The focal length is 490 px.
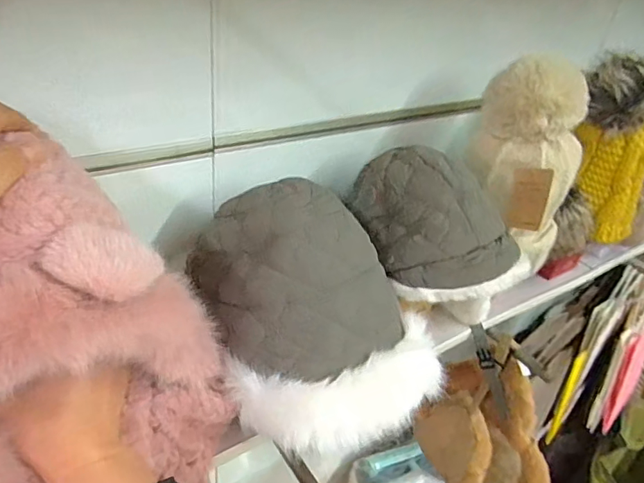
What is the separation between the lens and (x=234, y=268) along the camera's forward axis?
0.460m

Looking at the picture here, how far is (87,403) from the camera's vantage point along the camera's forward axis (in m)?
0.351

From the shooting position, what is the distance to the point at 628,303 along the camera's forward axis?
2.946 ft

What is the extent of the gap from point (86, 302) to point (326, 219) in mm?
227

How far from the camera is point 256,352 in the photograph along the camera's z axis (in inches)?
17.83

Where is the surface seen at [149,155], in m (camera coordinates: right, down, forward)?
(-0.189, -0.094, 0.523)

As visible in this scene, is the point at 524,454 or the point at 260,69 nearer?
the point at 260,69

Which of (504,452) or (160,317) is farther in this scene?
(504,452)

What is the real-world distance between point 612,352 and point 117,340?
0.876m

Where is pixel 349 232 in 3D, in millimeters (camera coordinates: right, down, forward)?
(26, -9, 475)

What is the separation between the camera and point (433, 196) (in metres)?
0.538

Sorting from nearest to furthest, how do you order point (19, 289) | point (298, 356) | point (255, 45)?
point (19, 289) < point (298, 356) < point (255, 45)

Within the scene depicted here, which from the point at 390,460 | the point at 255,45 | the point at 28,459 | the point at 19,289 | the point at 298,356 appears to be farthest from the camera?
the point at 390,460

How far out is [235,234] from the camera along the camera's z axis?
18.38 inches

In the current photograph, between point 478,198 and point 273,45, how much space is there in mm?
289

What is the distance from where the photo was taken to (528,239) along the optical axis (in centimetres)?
66.7

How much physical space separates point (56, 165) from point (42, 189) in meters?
0.039

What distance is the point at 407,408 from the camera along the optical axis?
1.479 feet

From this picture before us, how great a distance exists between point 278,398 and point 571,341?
705 mm

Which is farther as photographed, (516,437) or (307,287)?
(516,437)

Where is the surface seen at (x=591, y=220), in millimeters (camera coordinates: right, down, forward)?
(389, -30, 729)

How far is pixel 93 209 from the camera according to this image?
0.353 m

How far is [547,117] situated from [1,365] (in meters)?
0.590
